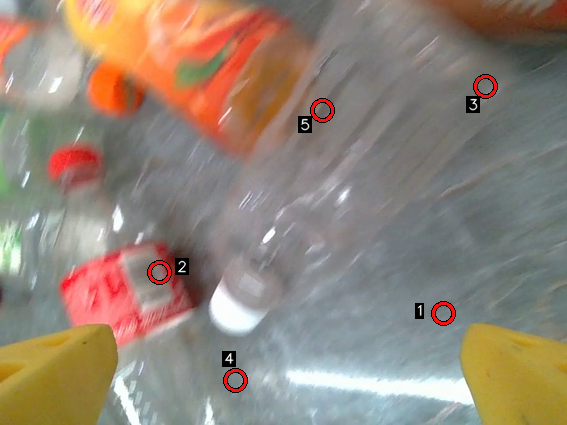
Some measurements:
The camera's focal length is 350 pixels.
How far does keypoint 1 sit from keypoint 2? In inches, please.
5.8 in

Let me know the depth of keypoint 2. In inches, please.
7.5 in

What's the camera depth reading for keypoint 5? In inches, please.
4.2 in

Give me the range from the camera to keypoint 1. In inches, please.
6.2 in

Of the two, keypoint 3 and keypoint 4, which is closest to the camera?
Keypoint 3

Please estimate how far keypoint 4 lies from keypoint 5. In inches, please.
6.9 in

